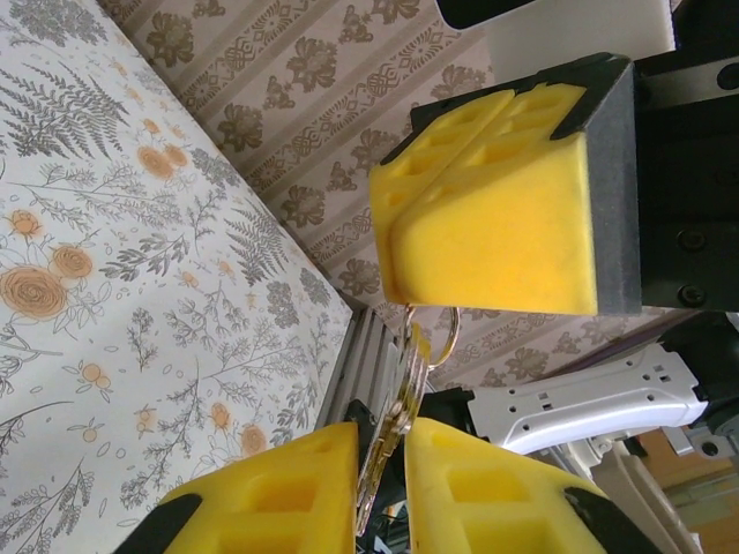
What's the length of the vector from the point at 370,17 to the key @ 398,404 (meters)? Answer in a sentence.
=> A string stretched from the point at 370,17 to the key @ 398,404 would measure 0.588m.
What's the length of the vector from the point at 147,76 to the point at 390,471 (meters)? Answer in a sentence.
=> A string stretched from the point at 147,76 to the point at 390,471 would measure 0.529m.
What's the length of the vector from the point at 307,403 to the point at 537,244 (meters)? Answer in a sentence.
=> A string stretched from the point at 307,403 to the point at 537,244 would measure 0.431m.
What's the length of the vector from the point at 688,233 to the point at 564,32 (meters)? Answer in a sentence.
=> A string stretched from the point at 688,233 to the point at 564,32 would measure 0.068m.
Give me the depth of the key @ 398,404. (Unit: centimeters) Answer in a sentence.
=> From the viewpoint of this photo, the key @ 398,404 is 8.3cm away.
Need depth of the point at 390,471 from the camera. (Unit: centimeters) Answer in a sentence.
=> The distance from the camera to the point at 390,471 is 42.0cm.
